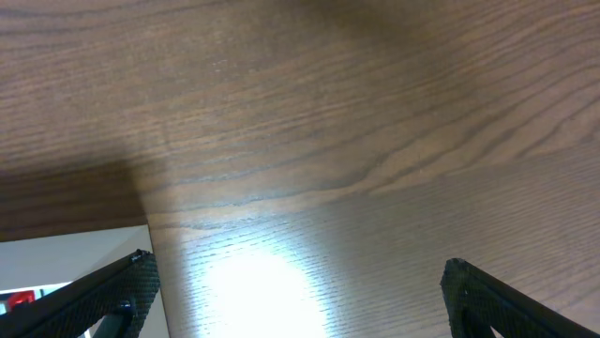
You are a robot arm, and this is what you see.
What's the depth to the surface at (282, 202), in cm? Around 28.4 centimetres.
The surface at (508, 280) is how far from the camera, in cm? Around 30.5 centimetres.
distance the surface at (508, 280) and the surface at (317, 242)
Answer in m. Around 0.200 metres.
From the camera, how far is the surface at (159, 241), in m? Around 0.284 metres.
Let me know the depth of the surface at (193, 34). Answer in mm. Around 261 millimetres.
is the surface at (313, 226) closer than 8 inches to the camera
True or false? False.
